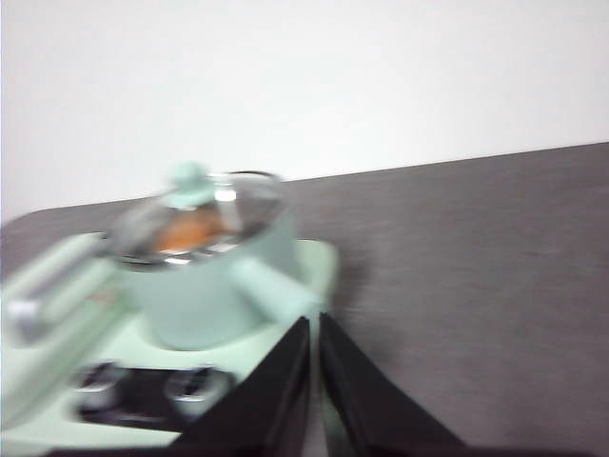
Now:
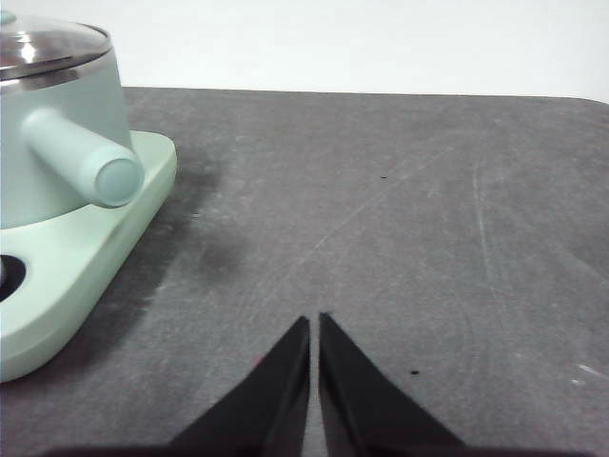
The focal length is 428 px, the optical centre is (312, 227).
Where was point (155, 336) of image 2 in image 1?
hidden
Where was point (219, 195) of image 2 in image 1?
[369, 287]
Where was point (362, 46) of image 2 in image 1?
[489, 114]
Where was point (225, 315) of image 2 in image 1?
hidden
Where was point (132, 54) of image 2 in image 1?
[282, 156]
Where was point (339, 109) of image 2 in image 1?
[472, 178]
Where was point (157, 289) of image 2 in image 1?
hidden
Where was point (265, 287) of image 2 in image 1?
[424, 383]
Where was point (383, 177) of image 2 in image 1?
[529, 254]
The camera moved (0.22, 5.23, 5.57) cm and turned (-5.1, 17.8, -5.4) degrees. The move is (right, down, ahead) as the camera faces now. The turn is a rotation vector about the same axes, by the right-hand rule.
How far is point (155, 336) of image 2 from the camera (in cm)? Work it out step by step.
In image 1: hidden, so can't triangulate
Estimated depth ≈ 26.6 cm
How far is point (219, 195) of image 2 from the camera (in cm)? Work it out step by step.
In image 1: (369, 287)
Lens distortion: small
With the camera's turn undone = (369, 287) rotated by (5.1, -17.8, 5.4) degrees = (231, 247)
Shift in y = 247 - 195 = 52 px
Pixels from centre = 247 - 227 = 20 px
Depth = (focal length × move down - pixels from centre × move ahead) / shift = (428 × 5.23 - 20 × 5.57) / 52 = (2238.44 - 111.4) / 52 = 2127.04 / 52 = 40.9 cm
